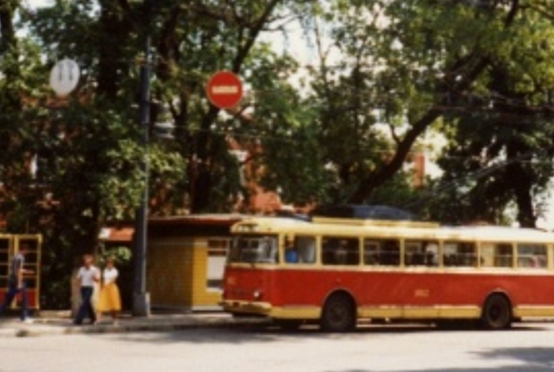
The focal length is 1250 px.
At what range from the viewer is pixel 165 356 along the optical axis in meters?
22.0

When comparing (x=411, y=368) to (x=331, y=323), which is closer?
(x=411, y=368)

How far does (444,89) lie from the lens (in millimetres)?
41774

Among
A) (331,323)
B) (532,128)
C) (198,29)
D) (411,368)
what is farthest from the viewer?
(532,128)

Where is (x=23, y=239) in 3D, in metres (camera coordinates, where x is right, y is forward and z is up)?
(-6.50, 32.81, -1.35)

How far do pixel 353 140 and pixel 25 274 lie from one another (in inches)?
649

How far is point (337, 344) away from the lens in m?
26.1

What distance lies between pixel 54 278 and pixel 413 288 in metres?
10.4

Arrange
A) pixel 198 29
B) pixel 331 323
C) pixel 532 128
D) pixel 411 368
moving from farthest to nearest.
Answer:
pixel 532 128
pixel 198 29
pixel 331 323
pixel 411 368

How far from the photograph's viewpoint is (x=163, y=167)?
33167 mm

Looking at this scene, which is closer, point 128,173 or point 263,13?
point 128,173

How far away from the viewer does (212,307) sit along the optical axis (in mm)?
39117

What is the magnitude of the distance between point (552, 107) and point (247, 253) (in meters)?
23.0

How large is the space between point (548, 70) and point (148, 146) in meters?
14.3

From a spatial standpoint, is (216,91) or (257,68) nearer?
(216,91)

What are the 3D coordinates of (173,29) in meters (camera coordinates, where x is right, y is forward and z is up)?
(-2.96, 35.73, 4.46)

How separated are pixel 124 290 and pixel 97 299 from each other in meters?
7.63

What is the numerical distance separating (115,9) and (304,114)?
292 inches

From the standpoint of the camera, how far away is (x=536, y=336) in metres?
30.6

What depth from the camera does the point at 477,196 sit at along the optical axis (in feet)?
169

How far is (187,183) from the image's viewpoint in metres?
42.2

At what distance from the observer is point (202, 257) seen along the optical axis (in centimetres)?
3841

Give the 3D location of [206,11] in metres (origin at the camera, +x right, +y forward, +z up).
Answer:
(-2.06, 36.35, 5.09)
